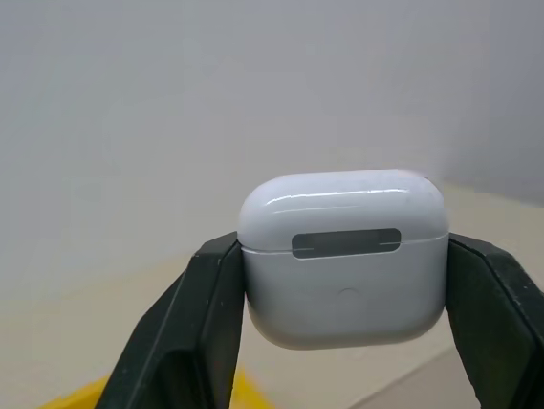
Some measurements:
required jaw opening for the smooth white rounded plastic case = 1.8 inches
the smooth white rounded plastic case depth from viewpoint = 3.4 inches
